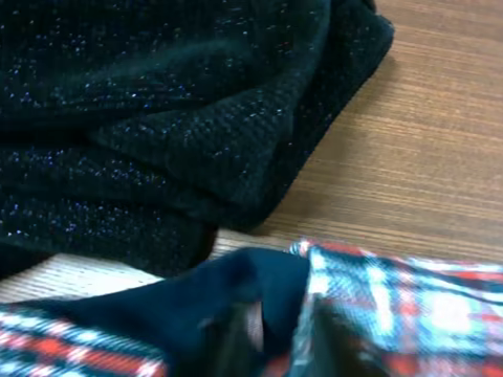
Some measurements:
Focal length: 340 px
(1) how much left or right till im lined up with the plaid at (6,339)
Answer in millimeters. Use signs: + is left.
Solution: 125
(2) How big is the sideways gap from the hand to the black garment at (141,111), and which way in millimeters? Positive means left.
Solution: 52
(3) Depth reading at the black garment at (141,111) in millimeters?
Solution: 129
